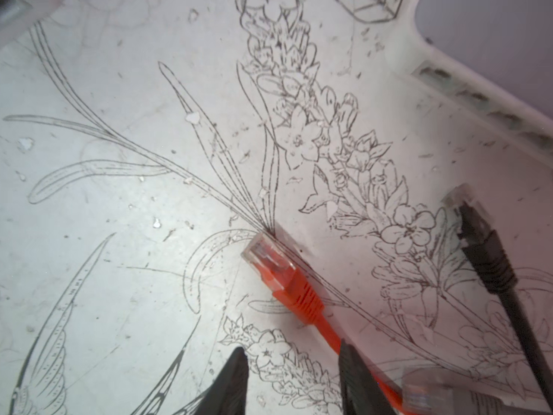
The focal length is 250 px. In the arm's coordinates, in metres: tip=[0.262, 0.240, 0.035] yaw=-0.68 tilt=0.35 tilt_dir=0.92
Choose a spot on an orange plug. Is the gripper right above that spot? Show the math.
Orange plug: pixel (277, 271)
Going straight down, the gripper lands at: (290, 324)
Offset right in the picture ≈ -0.005 m
Offset up in the picture ≈ 0.028 m
Picture right, in the arm's axes = (cos(yaw), sin(yaw)) = (cos(-0.68), sin(-0.68)) = (0.778, -0.629)
Picture up, in the arm's axes = (-sin(yaw), cos(yaw)) = (0.629, 0.778)
Move = offset right × picture right + offset up × picture up = -0.005 × (0.778, -0.629) + 0.028 × (0.629, 0.778) = (0.014, 0.025) m
Goal = tip + move = (0.262, 0.240) + (0.014, 0.025) = (0.276, 0.265) m
Length of the move = √(0.014² + 0.025²) = 0.029 m
Lined up (within 0.02 m)? 0.029 ≥ 0.02, so no
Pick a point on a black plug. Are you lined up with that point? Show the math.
Black plug: pixel (479, 240)
Going straight down, the gripper lands at: (290, 324)
Offset right in the picture ≈ 0.076 m
Offset up in the picture ≈ 0.041 m
Picture right, in the arm's axes = (cos(yaw), sin(yaw)) = (cos(-0.68), sin(-0.68)) = (0.778, -0.629)
Picture up, in the arm's axes = (-sin(yaw), cos(yaw)) = (0.629, 0.778)
Move = offset right × picture right + offset up × picture up = 0.076 × (0.778, -0.629) + 0.041 × (0.629, 0.778) = (0.085, -0.016) m
Goal = tip + move = (0.262, 0.240) + (0.085, -0.016) = (0.347, 0.224) m
Length of the move = √(0.085² + (-0.016)²) = 0.086 m
Lined up (within 0.02 m)? 0.086 ≥ 0.02, so no
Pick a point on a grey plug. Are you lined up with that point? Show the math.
Grey plug: pixel (429, 396)
Going straight down, the gripper lands at: (290, 324)
Offset right in the picture ≈ 0.066 m
Offset up in the picture ≈ -0.030 m
Picture right, in the arm's axes = (cos(yaw), sin(yaw)) = (cos(-0.68), sin(-0.68)) = (0.778, -0.629)
Picture up, in the arm's axes = (-sin(yaw), cos(yaw)) = (0.629, 0.778)
Move = offset right × picture right + offset up × picture up = 0.066 × (0.778, -0.629) + (-0.030) × (0.629, 0.778) = (0.032, -0.065) m
Goal = tip + move = (0.262, 0.240) + (0.032, -0.065) = (0.294, 0.175) m
Length of the move = √(0.032² + (-0.065)²) = 0.072 m
Lined up (within 0.02 m)? 0.072 ≥ 0.02, so no
